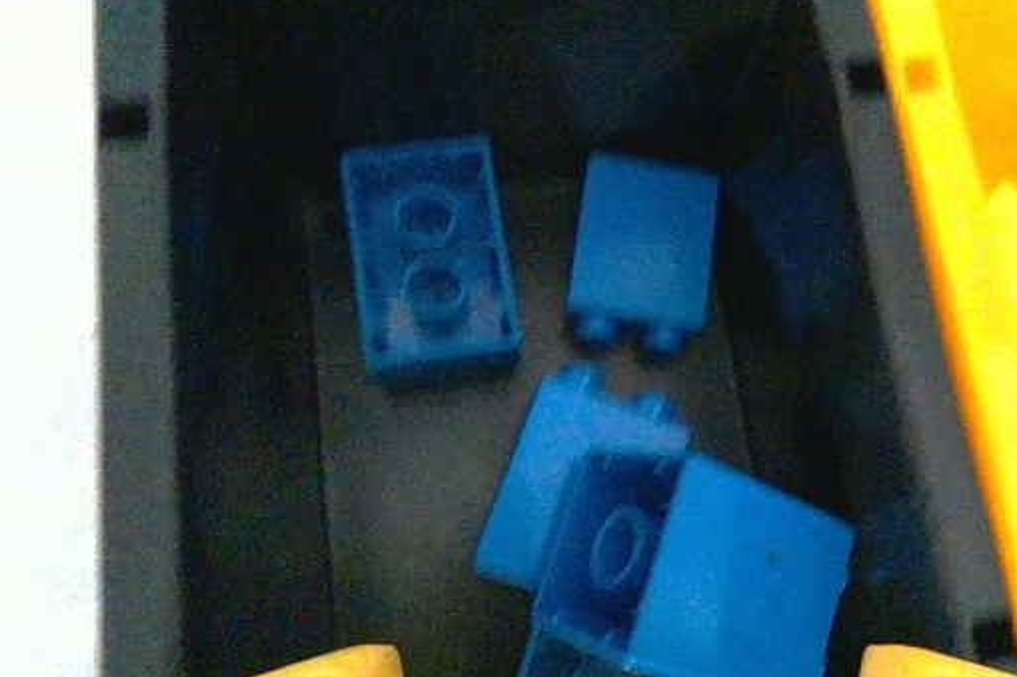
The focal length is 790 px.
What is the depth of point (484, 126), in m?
0.168
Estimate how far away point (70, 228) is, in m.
0.182
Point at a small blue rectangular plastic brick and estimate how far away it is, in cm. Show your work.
Location: (440, 316)
Edges: (419, 143), (446, 373)
Apparent size = √((446 - 419)² + (373 - 143)²) = 232 px
Real size ≈ 5.0 cm
Depth = focal length × real size / apparent size = 790 × 5.0 / 232 = 17.0 cm
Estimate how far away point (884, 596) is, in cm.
13.0
